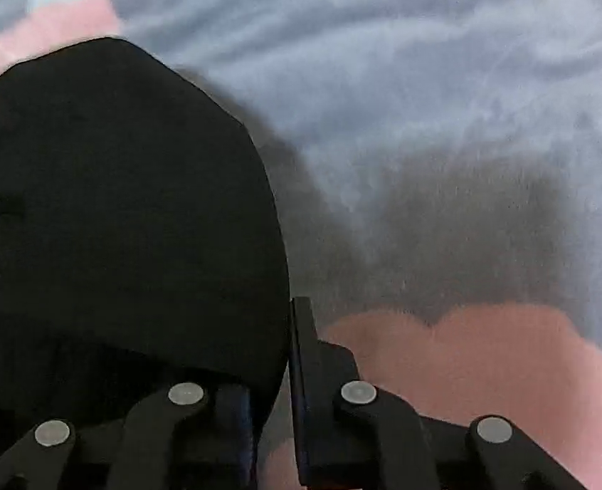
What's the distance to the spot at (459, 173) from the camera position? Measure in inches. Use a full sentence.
From where the picture was taken, the spot at (459, 173) is about 7.7 in away.
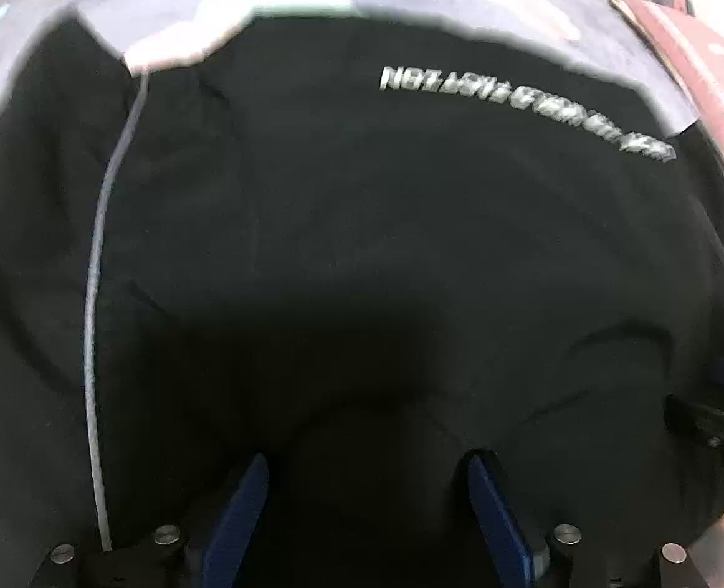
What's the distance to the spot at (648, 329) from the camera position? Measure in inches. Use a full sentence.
From where the picture was taken, the spot at (648, 329) is about 5.2 in away.
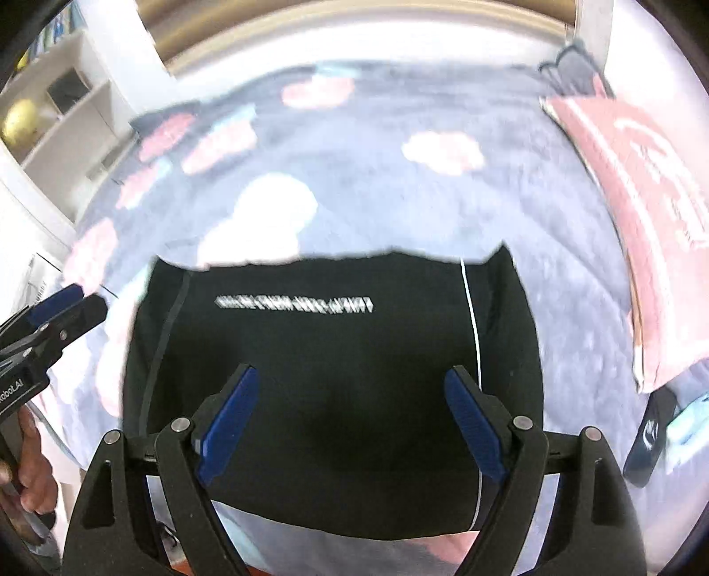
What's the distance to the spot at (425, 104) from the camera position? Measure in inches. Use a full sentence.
From where the picture was taken, the spot at (425, 104) is about 22.4 in away.
